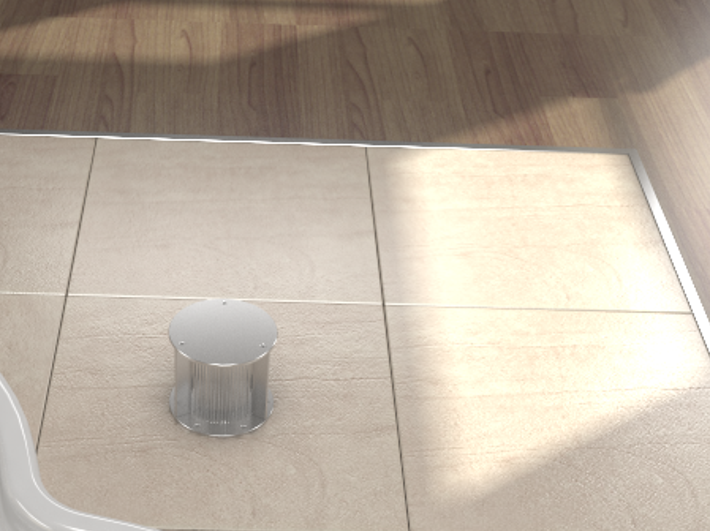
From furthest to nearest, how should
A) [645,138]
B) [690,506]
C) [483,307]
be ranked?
[645,138]
[483,307]
[690,506]

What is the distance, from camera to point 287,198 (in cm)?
246

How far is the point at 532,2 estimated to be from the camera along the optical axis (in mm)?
3199

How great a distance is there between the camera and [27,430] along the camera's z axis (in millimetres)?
1892

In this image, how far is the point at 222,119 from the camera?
2.67 meters

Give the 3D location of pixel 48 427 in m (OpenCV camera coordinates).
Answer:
(-0.43, 0.23, 1.92)

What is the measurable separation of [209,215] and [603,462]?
816 mm

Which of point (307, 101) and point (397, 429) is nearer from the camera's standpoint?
point (397, 429)

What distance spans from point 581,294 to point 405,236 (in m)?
0.31

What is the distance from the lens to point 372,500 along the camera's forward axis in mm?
1858

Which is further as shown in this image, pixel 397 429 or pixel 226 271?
pixel 226 271

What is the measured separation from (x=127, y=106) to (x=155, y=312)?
2.16 feet

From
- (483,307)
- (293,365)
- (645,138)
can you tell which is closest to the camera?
(293,365)

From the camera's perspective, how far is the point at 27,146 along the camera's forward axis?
2.54 m

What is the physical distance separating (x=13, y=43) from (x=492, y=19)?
104 cm

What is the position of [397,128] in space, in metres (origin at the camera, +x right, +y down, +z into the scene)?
(0.08, -0.26, 2.68)

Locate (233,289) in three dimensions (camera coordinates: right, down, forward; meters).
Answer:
(-0.19, 0.04, 2.22)

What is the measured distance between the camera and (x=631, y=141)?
2.71 m

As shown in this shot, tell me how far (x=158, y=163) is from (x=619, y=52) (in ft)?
3.51

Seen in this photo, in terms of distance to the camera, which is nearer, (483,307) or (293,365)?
(293,365)

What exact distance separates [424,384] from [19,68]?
3.93ft

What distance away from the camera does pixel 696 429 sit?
2.03 meters

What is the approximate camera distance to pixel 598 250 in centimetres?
239
